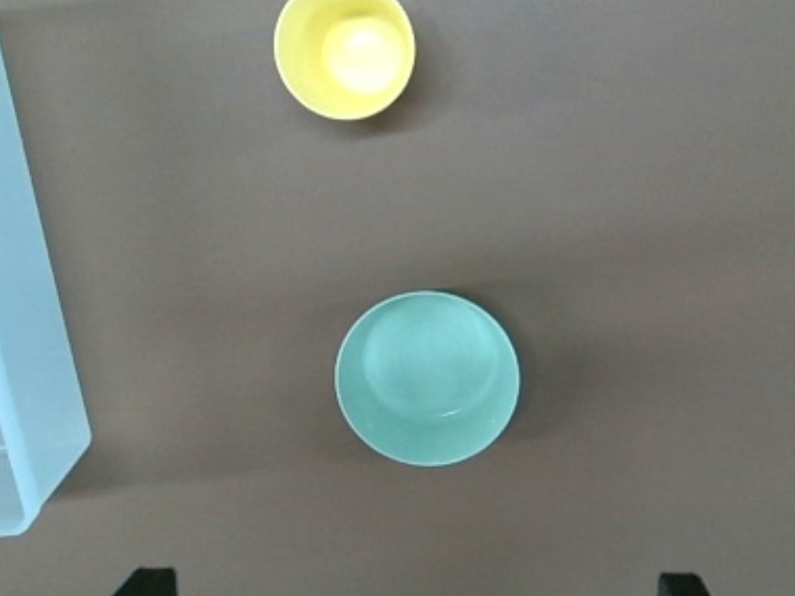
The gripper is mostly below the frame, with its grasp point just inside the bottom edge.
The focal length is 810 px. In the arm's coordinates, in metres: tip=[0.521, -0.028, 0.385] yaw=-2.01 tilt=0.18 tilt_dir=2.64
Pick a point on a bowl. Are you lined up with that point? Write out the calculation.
Bowl: pixel (427, 364)
Spot straight below the gripper: (463, 216)
Gap right in the image ≈ -0.028 m
Gap up in the image ≈ -0.104 m
Image right, in the arm's axes = (cos(yaw), sin(yaw)) = (cos(-2.01), sin(-2.01)) = (-0.425, -0.905)
Image up, in the arm's axes = (-sin(yaw), cos(yaw)) = (0.905, -0.425)
Move = gap right · image right + gap up · image up = -0.028 · (-0.425, -0.905) + (-0.104) · (0.905, -0.425) = (-0.082, 0.070) m
Target = tip + move = (0.521, -0.028) + (-0.082, 0.070) = (0.439, 0.042) m
Distance to move = √((-0.082)² + 0.070²) = 0.108 m
Lined up (within 0.02 m)? 0.108 ≥ 0.02, so no
